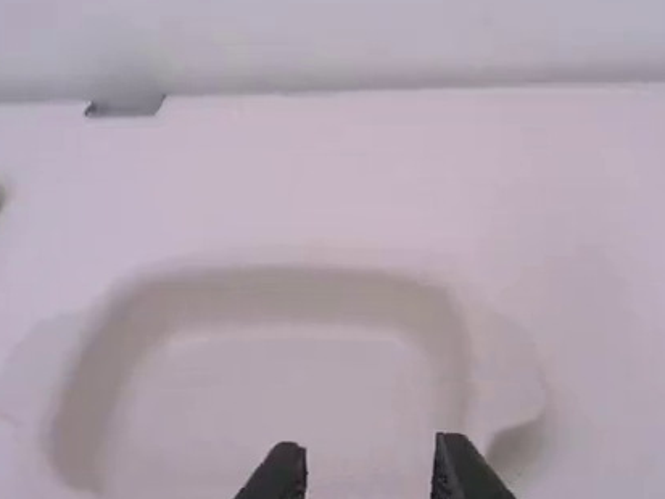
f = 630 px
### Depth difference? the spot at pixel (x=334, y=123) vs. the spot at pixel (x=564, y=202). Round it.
Approx. 4 in.

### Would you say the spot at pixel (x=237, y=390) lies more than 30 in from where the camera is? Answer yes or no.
No.

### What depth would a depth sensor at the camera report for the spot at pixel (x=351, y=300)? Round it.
Approx. 13 in.

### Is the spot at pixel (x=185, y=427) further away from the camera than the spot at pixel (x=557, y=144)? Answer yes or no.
No.

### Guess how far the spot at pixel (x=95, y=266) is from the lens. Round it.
Approx. 16 in.

